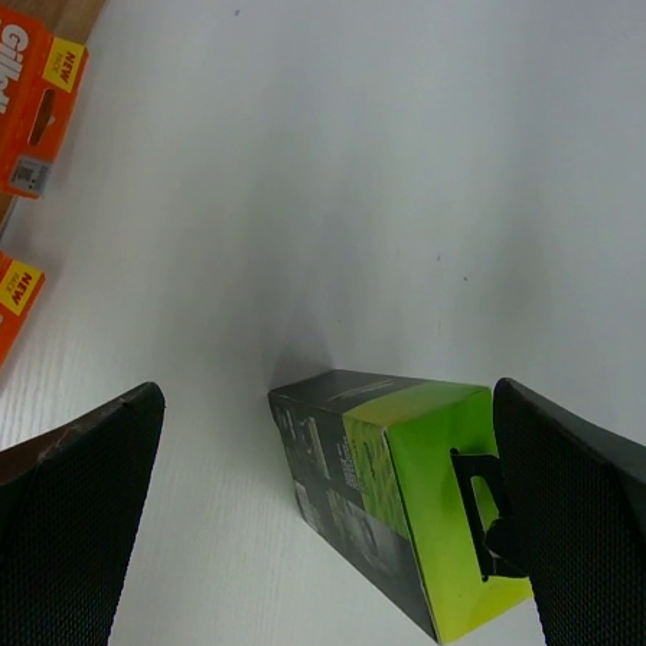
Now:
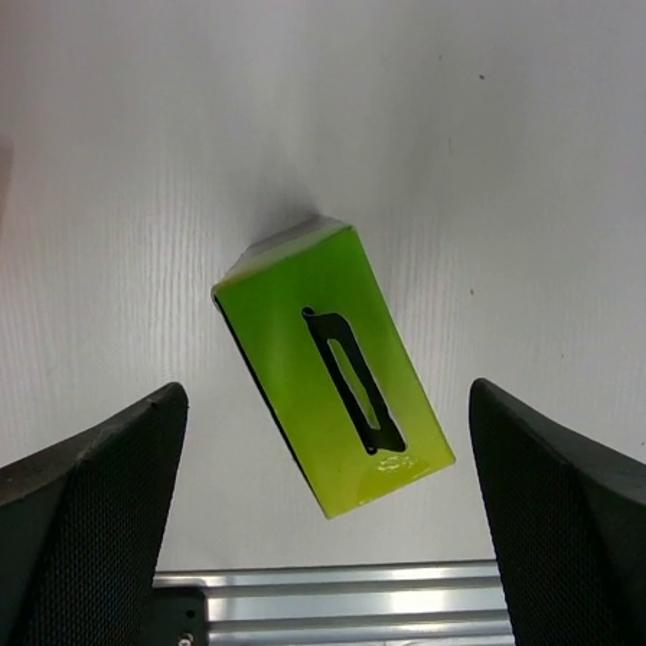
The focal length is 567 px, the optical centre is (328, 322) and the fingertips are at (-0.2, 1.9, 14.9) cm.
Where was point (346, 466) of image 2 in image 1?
[465, 593]
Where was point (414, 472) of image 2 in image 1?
[509, 601]
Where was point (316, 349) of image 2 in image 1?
[456, 484]
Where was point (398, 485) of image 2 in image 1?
[496, 613]
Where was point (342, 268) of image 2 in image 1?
[481, 418]
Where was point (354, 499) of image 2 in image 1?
[464, 626]
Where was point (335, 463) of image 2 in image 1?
[458, 590]
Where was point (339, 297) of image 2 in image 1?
[478, 442]
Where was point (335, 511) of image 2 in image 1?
[448, 637]
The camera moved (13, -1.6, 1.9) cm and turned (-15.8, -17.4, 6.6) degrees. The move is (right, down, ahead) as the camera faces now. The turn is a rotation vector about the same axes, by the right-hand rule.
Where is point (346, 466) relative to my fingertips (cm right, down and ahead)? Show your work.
In image 1: (465, 593)
Lens distortion: small
Without the rotation = (465, 593) rotated by (15.8, 17.4, -6.6) degrees = (671, 413)
Shift in x = 671 - 346 = 325 px
Pixels from centre = 671 - 328 = 343 px
Depth = (focal length * move right - pixels from centre * move ahead) / shift = (567 * 13 - 343 * 1.9) / 325 = (7371 - 651.7) / 325 = 6719.3 / 325 = 20.7 cm
Right of the camera = (x - centre x) * depth / focal length = (346 - 328) * 20.7 / 567 = 0.7 cm
Down from the camera = (y - centre y) * depth / focal length = (466 - 322) * 20.7 / 567 = 5.3 cm
Offset = (right, down, depth) - fingertips = (0.7, 5.3, 20.7) - (-0.2, 1.9, 14.9) = (0.9, 3.4, 5.8) cm
Would closing now pinch that exact spot? no
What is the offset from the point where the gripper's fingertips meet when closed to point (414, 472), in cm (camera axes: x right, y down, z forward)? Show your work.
In image 1: (509, 601)
Lens distortion: small
Without the rotation = (509, 601) rotated by (15.8, 17.4, -6.6) degrees = (724, 420)
Shift in x = 724 - 414 = 310 px
Pixels from centre = 724 - 328 = 396 px
Depth = (focal length * move right - pixels from centre * move ahead) / shift = (567 * 13 - 396 * 1.9) / 310 = (7371 - 752.4) / 310 = 6618.6 / 310 = 21.4 cm
Right of the camera = (x - centre x) * depth / focal length = (414 - 328) * 21.4 / 567 = 3.2 cm
Down from the camera = (y - centre y) * depth / focal length = (472 - 322) * 21.4 / 567 = 5.7 cm
Offset = (right, down, depth) - fingertips = (3.2, 5.7, 21.4) - (-0.2, 1.9, 14.9) = (3.4, 3.8, 6.5) cm
Would closing now pinch that exact spot? no
